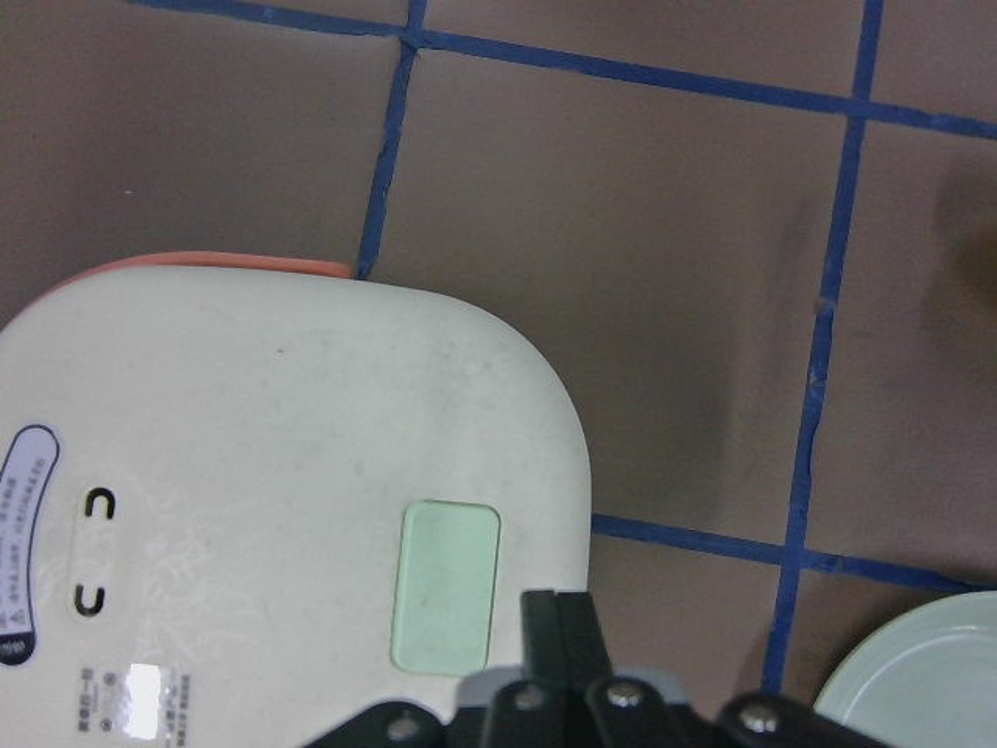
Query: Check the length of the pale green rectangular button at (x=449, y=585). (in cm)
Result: 4.5 centimeters
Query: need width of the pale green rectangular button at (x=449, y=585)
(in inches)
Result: 1.0 inches
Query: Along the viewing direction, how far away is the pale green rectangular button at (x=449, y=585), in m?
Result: 0.191 meters
